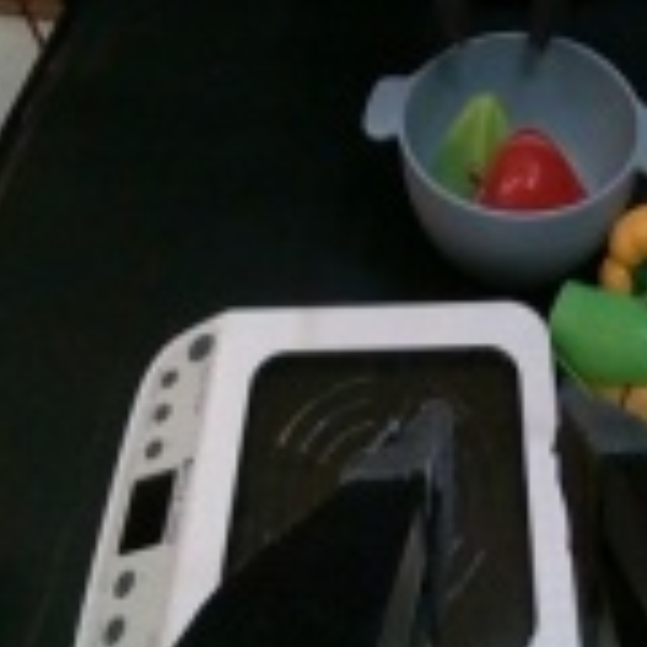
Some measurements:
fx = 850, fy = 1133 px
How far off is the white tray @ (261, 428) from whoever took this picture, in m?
0.40 meters or so.

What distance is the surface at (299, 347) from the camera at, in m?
Approximately 0.42 meters.

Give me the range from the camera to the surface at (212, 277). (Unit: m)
Its depth is about 0.53 meters.

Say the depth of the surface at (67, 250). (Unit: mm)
The depth is 566 millimeters.

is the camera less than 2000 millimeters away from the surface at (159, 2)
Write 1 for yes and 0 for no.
1

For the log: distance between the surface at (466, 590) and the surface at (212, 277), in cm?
Estimated: 25 centimeters.

